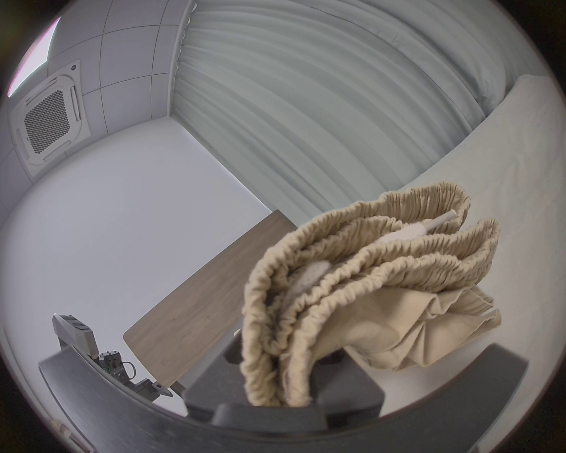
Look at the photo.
From the camera, how far is the spot at pixel <151, 178>, in meters? Number only.
1.079
Which is farther from the spot the photo was taken from, the spot at pixel <208, 297> or the spot at pixel <237, 258>?
spot at pixel <237, 258>
From where the camera is, is the spot at pixel <204, 170> the more distant one compared to the spot at pixel <249, 129>?
Yes
